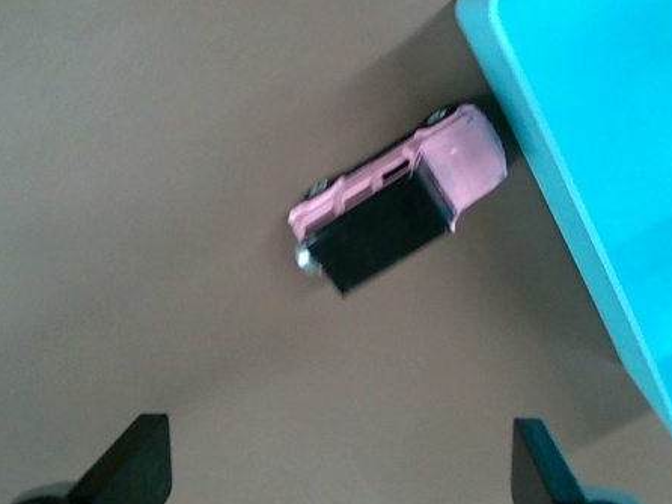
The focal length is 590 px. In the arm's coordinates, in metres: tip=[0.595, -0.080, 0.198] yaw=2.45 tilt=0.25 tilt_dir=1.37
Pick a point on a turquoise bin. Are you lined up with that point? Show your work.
Turquoise bin: pixel (671, 55)
Where the gripper would land: (326, 234)
Error right in the image: about 0.213 m
Error up in the image: about 0.086 m
Image right, in the arm's axes = (cos(yaw), sin(yaw)) = (cos(2.45), sin(2.45)) = (-0.770, 0.638)
Image up, in the arm's axes = (-sin(yaw), cos(yaw)) = (-0.638, -0.770)
Move = error right * image right + error up * image up = 0.213 * (-0.770, 0.638) + 0.086 * (-0.638, -0.770) = (-0.219, 0.070) m
Goal = tip + move = (0.595, -0.080) + (-0.219, 0.070) = (0.376, -0.010) m
Distance to move = sqrt((-0.219)^2 + 0.070^2) = 0.230 m
Lined up (within 0.02 m)? 0.230 >= 0.02, so no
